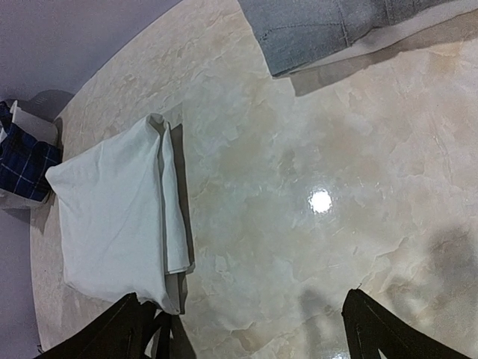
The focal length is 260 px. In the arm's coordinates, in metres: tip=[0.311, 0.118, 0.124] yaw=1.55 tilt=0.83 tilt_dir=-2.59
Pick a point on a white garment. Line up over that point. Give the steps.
White garment: at (122, 224)
Spot straight below the gripper: (317, 271)
Error right in the image ~ -0.205 m
Error up in the image ~ 0.045 m
Image right, in the arm's axes = (cos(yaw), sin(yaw)) = (cos(1.55), sin(1.55)) = (0.021, 1.000)
Image up, in the arm's axes = (-sin(yaw), cos(yaw)) = (-1.000, 0.021)
Move = error right * image right + error up * image up = -0.205 * (0.021, 1.000) + 0.045 * (-1.000, 0.021) = (-0.049, -0.204) m
New position = tip + move = (0.311, 0.118) + (-0.049, -0.204) = (0.262, -0.086) m
Distance to move = sqrt((-0.049)**2 + (-0.204)**2) = 0.210 m
Lined up before moving (within 0.02 m)? 0.210 >= 0.02, so no
